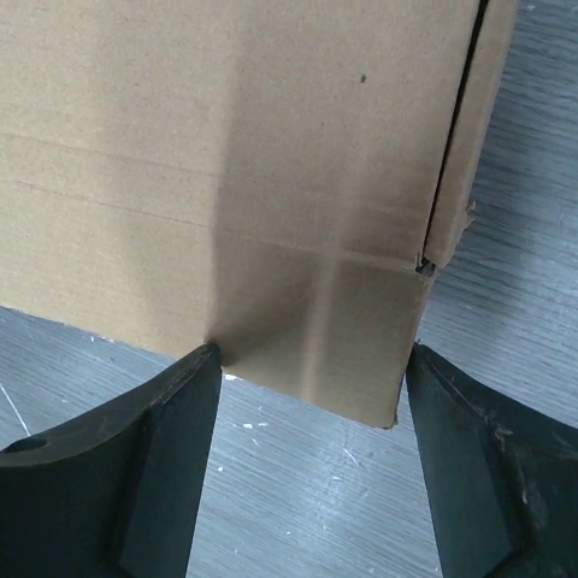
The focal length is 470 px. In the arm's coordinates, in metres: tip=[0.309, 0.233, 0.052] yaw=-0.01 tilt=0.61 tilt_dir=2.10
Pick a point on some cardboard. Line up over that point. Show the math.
Cardboard: at (169, 180)
Spot straight below the gripper: (309, 351)
Offset right in the picture ≈ -0.038 m
Offset up in the picture ≈ 0.053 m
Picture right, in the arm's axes = (cos(yaw), sin(yaw)) = (cos(-0.01), sin(-0.01)) = (1.000, -0.010)
Picture up, in the arm's axes = (-sin(yaw), cos(yaw)) = (0.010, 1.000)
Move = offset right · picture right + offset up · picture up = -0.038 · (1.000, -0.010) + 0.053 · (0.010, 1.000) = (-0.037, 0.053) m
New position = tip + move = (0.309, 0.233) + (-0.037, 0.053) = (0.272, 0.286) m
Length of the move = √((-0.037)² + 0.053²) = 0.065 m
Lined up before the move (within 0.02 m)? 0.065 ≥ 0.02, so no
